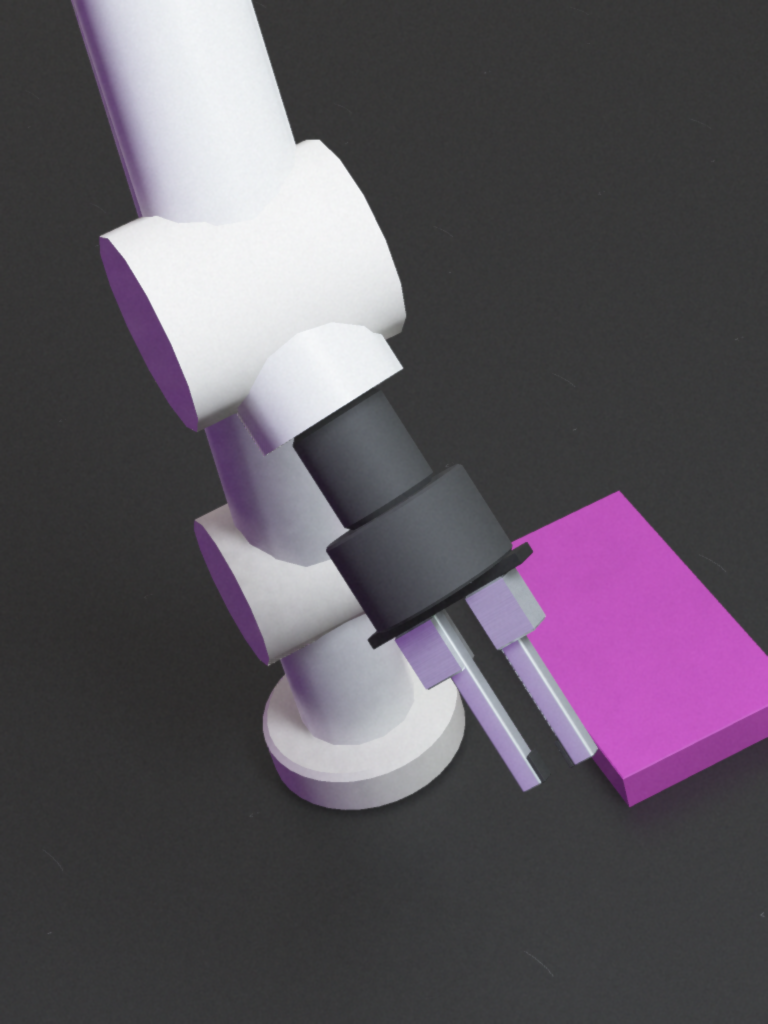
the box located at (642, 649) to the spot at pixel (244, 505) dist (m) = 0.31
distance from camera to the box located at (642, 649) (m) = 1.51
the spot at pixel (244, 505) distance to camera (m) = 1.35
depth margin the spot at pixel (249, 787) over the spot at pixel (255, 280) (m) = 0.50
the spot at pixel (286, 769) depth value (m) = 1.50
straight-line distance the spot at pixel (286, 769) to the spot at pixel (249, 787) (m) = 0.05
the spot at pixel (90, 1001) depth estimate (m) = 1.43
